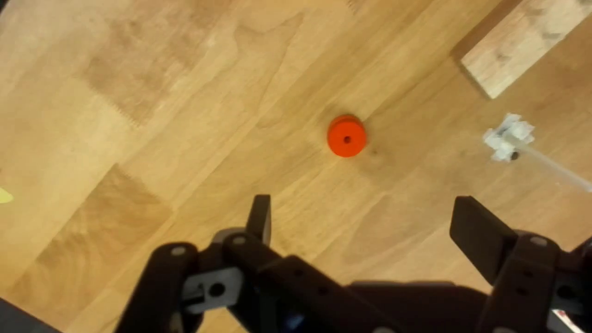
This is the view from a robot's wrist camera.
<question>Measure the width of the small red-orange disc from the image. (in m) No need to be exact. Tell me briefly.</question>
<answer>Somewhere near 0.04 m.</answer>
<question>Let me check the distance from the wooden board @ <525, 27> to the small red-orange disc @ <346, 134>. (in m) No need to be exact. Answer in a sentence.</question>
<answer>The distance is about 0.19 m.</answer>
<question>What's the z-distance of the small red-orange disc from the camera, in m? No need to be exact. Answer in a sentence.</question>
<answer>I'd say 0.32 m.</answer>
